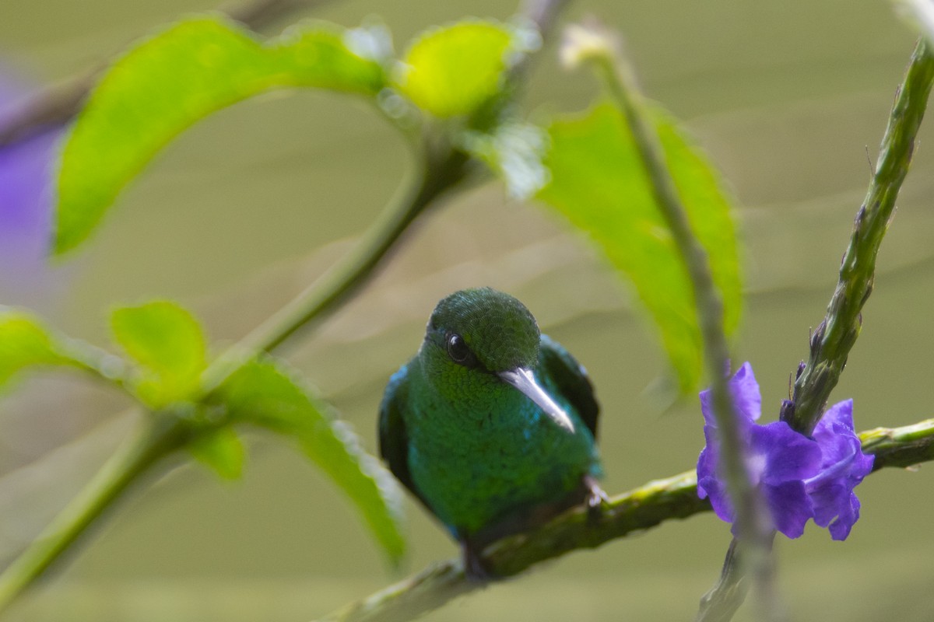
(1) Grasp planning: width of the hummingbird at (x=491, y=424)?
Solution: Somewhere near 4.0 cm.
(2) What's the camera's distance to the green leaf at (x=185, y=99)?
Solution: Approximately 25.1 cm.
